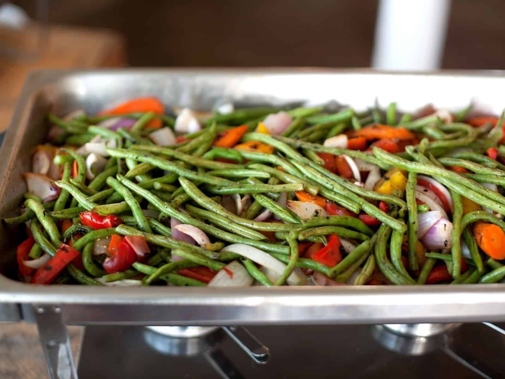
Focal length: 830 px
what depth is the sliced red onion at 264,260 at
~56.1 cm

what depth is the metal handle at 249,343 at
~59.5 cm

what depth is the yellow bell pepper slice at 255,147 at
~67.4 cm

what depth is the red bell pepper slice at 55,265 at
~55.2 cm

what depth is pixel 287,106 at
~75.6 cm

